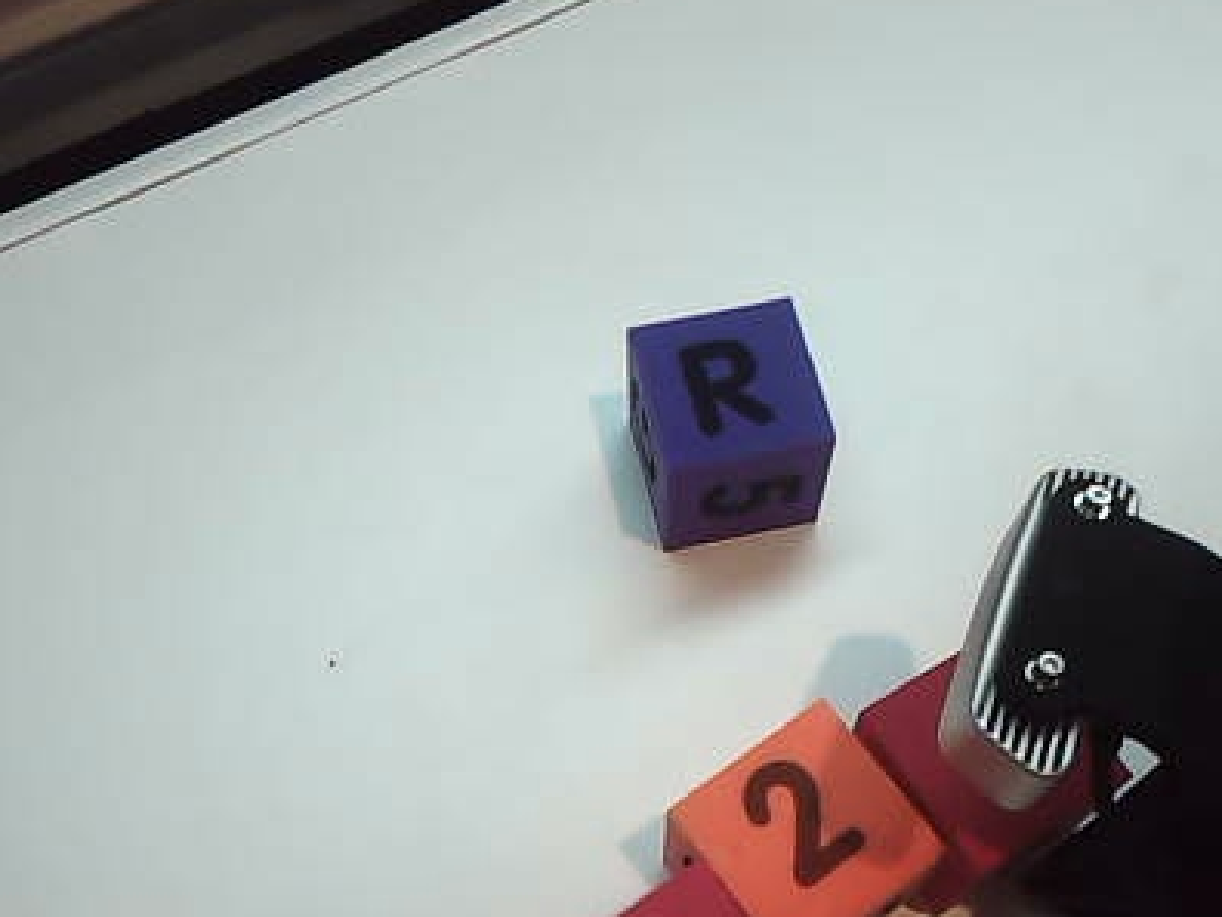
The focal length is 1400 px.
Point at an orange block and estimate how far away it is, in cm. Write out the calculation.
Location: (806, 829)
Edge pixels: (734, 894), (884, 776)
Apparent size = sqrt((884 - 734)^2 + (894 - 776)^2) = 191 px
Real size ≈ 4.9 cm
Depth = focal length * real size / apparent size = 1400 * 4.9 / 191 = 35.9 cm
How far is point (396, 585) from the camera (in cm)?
43.0
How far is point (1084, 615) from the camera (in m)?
0.279
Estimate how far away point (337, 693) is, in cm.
41.5
